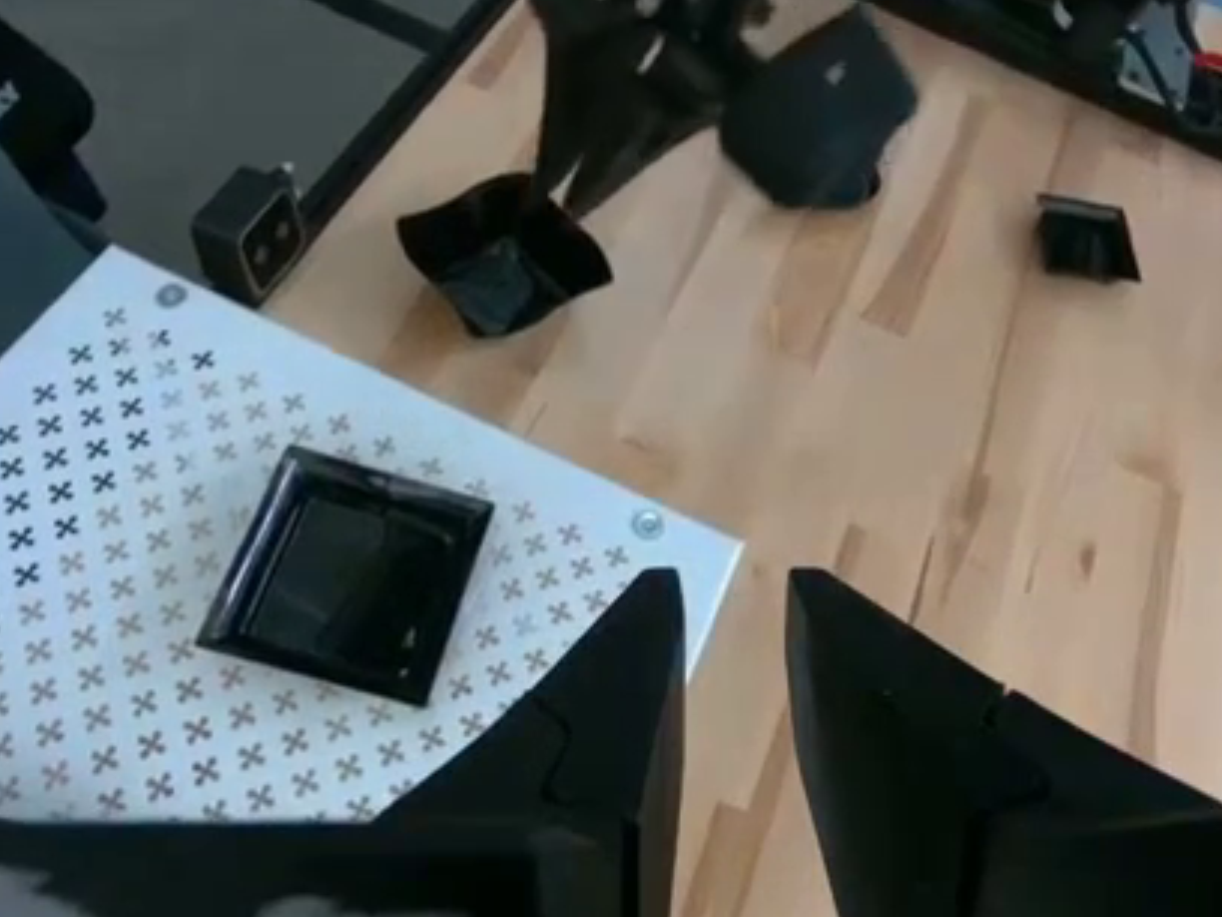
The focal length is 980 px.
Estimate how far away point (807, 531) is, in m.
0.495
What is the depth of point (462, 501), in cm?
28.6
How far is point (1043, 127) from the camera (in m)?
0.684
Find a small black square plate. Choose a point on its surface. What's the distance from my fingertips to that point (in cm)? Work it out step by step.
Where the fingertips would meet: pixel (759, 622), depth ~ 10.9 cm
Small black square plate: pixel (339, 600), depth ~ 26.6 cm
Forward = object depth - fingertip depth = 26.6 - 10.9 = 15.7 cm
Right of the fingertips ~ -9.9 cm
Down from the fingertips ~ 2.1 cm
Total distance = sqrt(forward**2 + right**2 + down**2) = sqrt(15.7**2 + (-9.9)**2 + 2.1**2) = 18.7 cm
